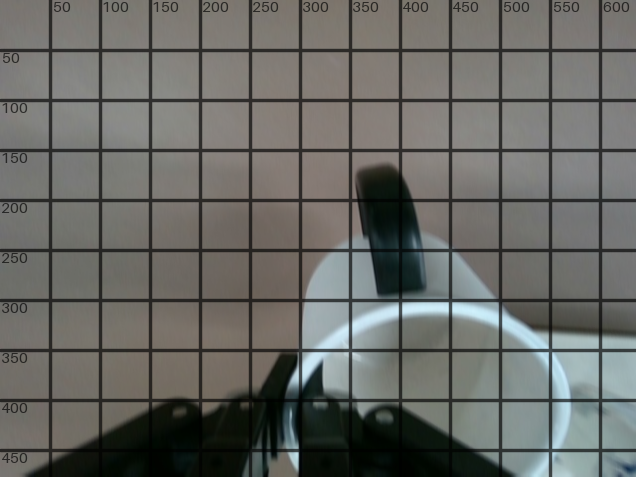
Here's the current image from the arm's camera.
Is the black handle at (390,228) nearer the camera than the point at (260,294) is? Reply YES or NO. YES
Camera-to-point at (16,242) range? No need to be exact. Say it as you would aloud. thirty-two centimetres
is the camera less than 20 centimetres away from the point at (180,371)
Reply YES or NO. NO
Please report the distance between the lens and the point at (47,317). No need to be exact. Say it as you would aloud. thirty-four centimetres
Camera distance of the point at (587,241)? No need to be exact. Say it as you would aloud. thirty-four centimetres
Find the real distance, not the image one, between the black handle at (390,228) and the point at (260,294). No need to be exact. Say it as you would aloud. twenty-four centimetres
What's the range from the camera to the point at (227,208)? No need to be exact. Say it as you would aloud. thirty-two centimetres
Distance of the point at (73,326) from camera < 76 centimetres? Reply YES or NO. YES
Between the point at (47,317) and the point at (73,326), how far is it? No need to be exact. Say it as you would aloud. two centimetres
